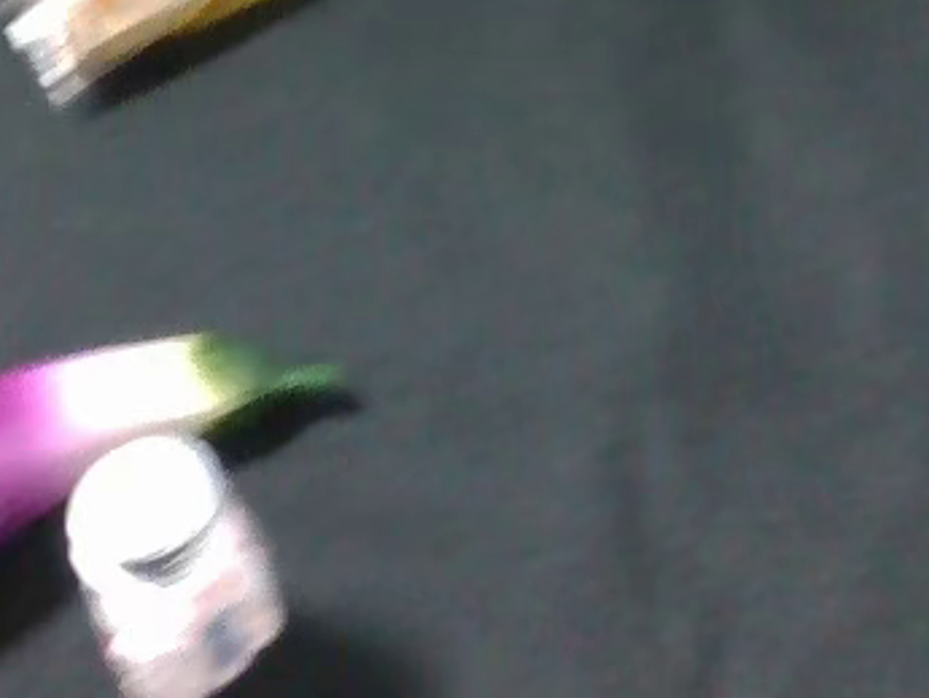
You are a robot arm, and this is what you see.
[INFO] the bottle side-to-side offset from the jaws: Left: 5.6 centimetres.
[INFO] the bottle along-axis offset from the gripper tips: 20.5 centimetres.
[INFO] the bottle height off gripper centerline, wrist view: Down: 16.7 centimetres.
